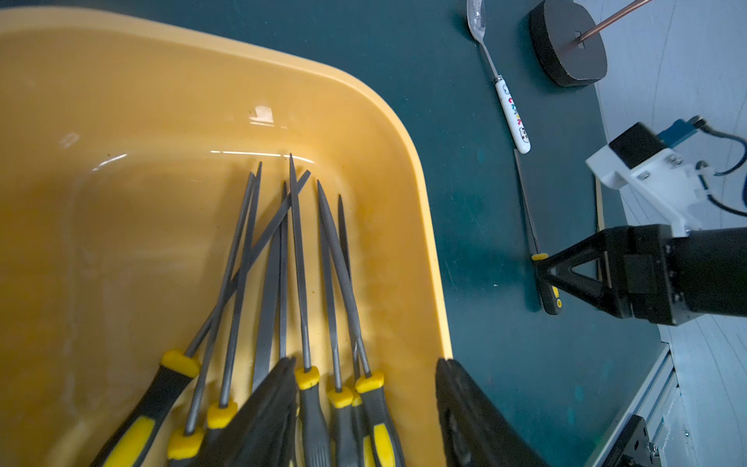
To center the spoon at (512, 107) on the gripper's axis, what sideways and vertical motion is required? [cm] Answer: right 15.8 centimetres, up 6.9 centimetres
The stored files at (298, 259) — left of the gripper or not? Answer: yes
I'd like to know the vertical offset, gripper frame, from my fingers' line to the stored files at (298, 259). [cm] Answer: up 0.3 centimetres
